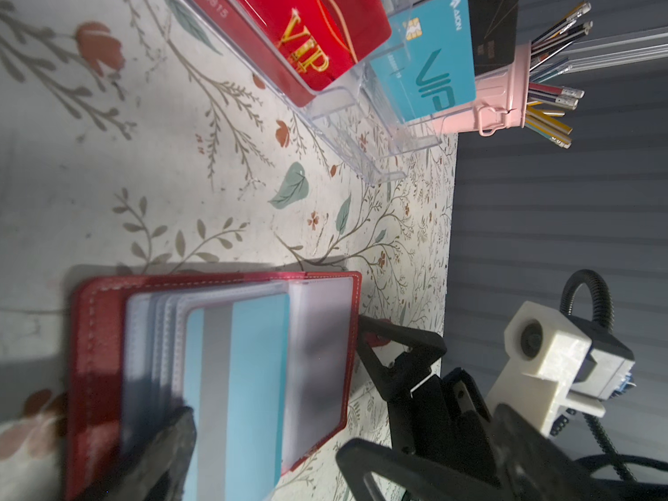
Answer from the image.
### Please estimate how far the light-blue credit card near (x=255, y=377) lies from the teal VIP credit card near (x=426, y=72). I need it in cm. Roughly is fine.
Approximately 19 cm

### Tell me how far into the scene the light-blue credit card near (x=255, y=377) sits, measured from the camera. I need it in cm. Roughly is fine.
Approximately 12 cm

### What's the camera depth reading for the teal VIP credit card near (x=426, y=72), in cm? Roughly is fine.
Approximately 18 cm

### If you measured from the camera, how much farther would the spot at pixel (x=496, y=269) be than the spot at pixel (x=452, y=33), in cm? Roughly is fine.
Approximately 50 cm

### Please give distance of the spot at pixel (x=291, y=138) from the spot at pixel (x=390, y=182). I need it in cm. Roughly is fine.
Approximately 16 cm

### What's the distance to the spot at pixel (x=141, y=251) from the camera position, in cm? Roughly is fine.
Approximately 10 cm

### What's the depth to the spot at pixel (x=177, y=346), in cm? Roughly is fine.
Approximately 10 cm

